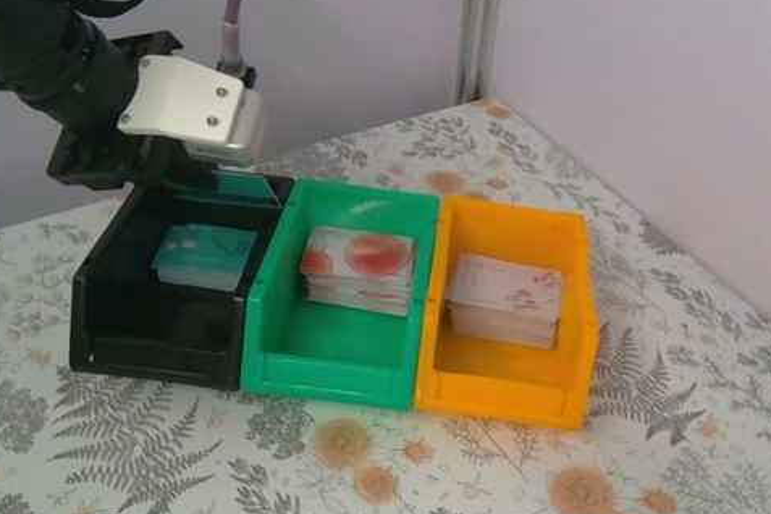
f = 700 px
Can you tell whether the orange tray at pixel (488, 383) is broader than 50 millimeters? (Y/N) Y
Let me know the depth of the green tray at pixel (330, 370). About 483 millimeters
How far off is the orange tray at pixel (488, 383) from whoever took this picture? About 483 millimeters
